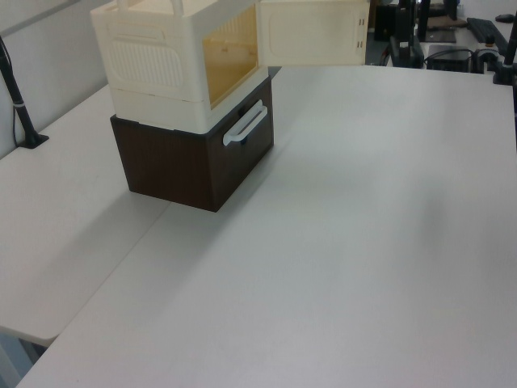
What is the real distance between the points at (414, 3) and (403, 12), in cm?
7.7
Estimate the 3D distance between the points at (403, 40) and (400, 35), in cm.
1.0
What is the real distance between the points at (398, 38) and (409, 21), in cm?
3.7
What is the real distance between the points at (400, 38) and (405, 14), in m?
0.045
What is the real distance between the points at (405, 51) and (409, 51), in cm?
0.9
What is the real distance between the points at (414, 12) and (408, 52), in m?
0.075
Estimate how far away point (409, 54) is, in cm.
100.2
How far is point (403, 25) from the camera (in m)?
0.951
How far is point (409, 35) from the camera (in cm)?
95.8
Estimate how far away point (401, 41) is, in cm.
98.4
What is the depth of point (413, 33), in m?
1.057
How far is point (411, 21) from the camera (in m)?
0.975
